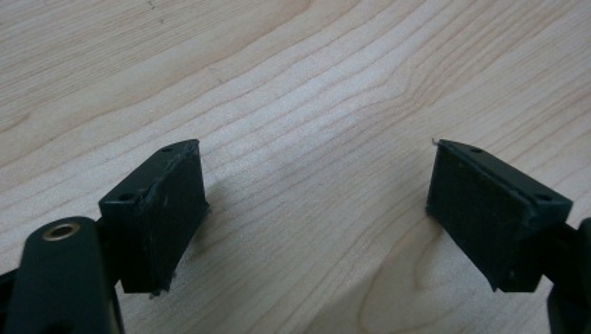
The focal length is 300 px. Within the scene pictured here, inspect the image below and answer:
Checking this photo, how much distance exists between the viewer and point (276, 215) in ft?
0.38

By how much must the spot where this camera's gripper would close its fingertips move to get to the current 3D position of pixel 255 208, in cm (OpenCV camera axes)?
(-2.5, 0.9, 0.3)

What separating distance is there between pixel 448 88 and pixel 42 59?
7.24 inches

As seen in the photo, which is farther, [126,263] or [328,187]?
[328,187]

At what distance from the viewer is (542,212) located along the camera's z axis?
6.6 centimetres

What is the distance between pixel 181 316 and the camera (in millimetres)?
104

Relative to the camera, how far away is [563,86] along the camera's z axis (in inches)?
5.24

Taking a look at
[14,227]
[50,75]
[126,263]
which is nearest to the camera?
[126,263]

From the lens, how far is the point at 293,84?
0.13 m

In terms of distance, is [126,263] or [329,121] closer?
[126,263]

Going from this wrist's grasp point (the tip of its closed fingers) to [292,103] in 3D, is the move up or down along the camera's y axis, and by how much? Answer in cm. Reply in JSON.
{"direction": "up", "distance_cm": 3.4}

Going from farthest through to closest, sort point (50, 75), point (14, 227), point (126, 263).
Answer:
point (50, 75) → point (14, 227) → point (126, 263)

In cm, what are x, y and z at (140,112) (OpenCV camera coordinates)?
(-6.6, -2.3, 12.8)

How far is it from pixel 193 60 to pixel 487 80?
0.13 meters

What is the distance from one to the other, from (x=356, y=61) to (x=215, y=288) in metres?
0.11

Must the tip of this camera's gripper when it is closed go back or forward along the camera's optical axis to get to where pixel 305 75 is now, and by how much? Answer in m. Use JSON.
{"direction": "forward", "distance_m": 0.022}

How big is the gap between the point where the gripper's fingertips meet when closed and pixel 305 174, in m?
0.01

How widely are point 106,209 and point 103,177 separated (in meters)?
0.06

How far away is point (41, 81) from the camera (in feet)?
0.43

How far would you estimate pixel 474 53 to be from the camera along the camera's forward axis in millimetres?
138

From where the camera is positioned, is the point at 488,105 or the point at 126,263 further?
the point at 488,105

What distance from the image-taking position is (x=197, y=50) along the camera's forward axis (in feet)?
0.46

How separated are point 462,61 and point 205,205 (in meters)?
0.13

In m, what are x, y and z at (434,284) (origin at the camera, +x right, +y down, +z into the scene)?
(0.051, 0.043, 0.109)

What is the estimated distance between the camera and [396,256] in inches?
4.37

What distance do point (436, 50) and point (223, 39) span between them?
10.0 cm

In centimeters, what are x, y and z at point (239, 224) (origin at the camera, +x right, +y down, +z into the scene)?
(-2.1, 2.2, 11.3)
